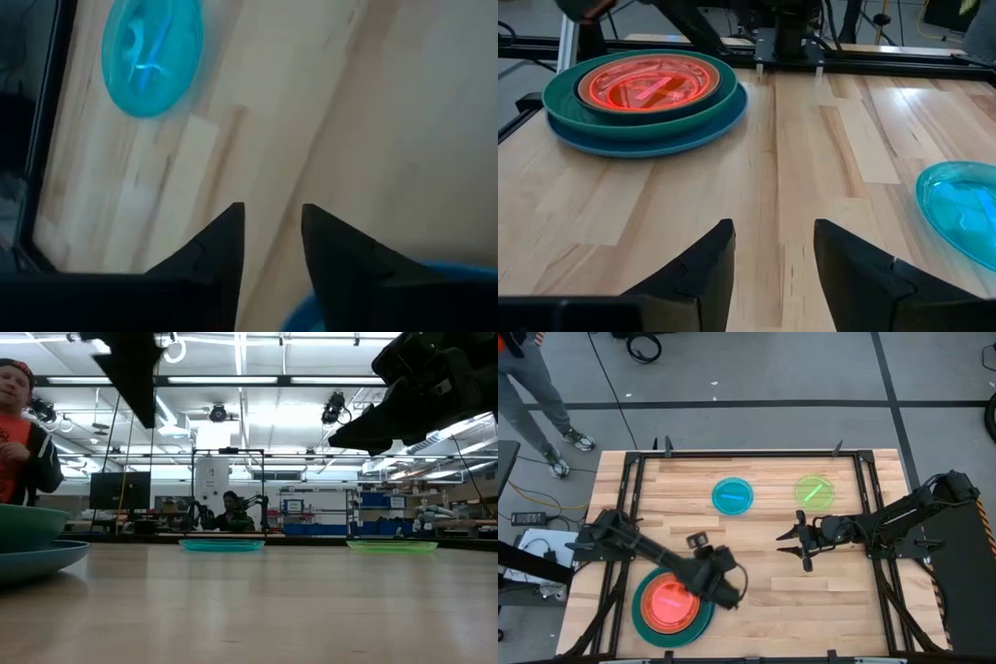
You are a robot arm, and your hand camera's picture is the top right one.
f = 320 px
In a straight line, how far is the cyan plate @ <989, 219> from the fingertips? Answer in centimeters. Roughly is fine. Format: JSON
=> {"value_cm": 30}
